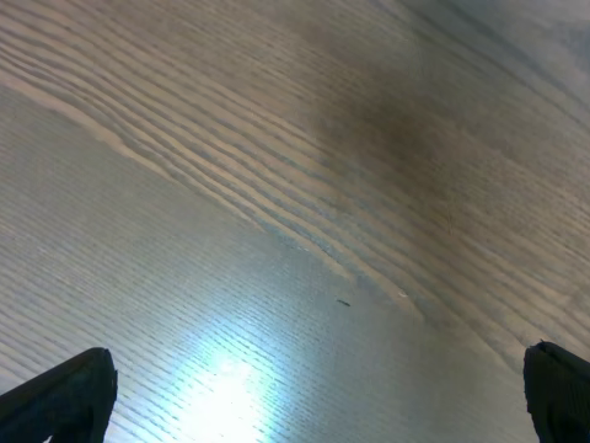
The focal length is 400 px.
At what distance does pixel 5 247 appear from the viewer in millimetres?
311

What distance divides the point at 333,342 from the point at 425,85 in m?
0.209

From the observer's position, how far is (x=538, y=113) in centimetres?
29.6

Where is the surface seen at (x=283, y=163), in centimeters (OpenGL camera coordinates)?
(-0.8, 4.4, -30.5)

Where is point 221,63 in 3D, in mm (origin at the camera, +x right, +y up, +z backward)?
(-55, 121, -311)

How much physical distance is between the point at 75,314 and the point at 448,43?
13.74 inches

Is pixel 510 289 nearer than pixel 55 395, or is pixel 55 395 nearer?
pixel 55 395

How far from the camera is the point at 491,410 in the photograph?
0.943 feet

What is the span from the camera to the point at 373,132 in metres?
0.302

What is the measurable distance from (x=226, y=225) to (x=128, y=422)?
160mm

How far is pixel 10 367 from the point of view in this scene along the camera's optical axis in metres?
0.307

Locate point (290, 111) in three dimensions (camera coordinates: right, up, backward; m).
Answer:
(-0.003, 0.084, -0.306)

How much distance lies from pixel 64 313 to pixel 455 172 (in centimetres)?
31.0

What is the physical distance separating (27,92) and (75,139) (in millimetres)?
51

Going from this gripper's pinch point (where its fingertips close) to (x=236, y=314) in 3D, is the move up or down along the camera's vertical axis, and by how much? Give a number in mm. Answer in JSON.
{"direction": "down", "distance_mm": 35}

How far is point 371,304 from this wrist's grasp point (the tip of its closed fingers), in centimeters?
20.9

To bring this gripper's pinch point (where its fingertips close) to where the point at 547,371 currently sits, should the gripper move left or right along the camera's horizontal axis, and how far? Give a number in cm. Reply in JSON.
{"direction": "right", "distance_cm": 4.7}

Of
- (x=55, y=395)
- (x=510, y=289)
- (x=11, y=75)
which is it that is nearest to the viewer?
(x=55, y=395)

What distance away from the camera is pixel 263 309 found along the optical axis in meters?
0.300

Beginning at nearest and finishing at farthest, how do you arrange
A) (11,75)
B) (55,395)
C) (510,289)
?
(55,395) < (510,289) < (11,75)

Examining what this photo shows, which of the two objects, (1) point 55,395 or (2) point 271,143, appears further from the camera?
(2) point 271,143

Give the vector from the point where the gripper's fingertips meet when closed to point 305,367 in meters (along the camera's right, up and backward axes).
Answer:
(0.000, -0.074, -0.201)

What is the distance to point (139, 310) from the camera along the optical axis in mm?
304

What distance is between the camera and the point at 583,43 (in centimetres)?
29.7

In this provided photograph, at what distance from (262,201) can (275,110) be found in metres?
0.070

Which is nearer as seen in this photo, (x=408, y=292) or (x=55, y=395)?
(x=55, y=395)

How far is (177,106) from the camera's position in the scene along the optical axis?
0.311 m
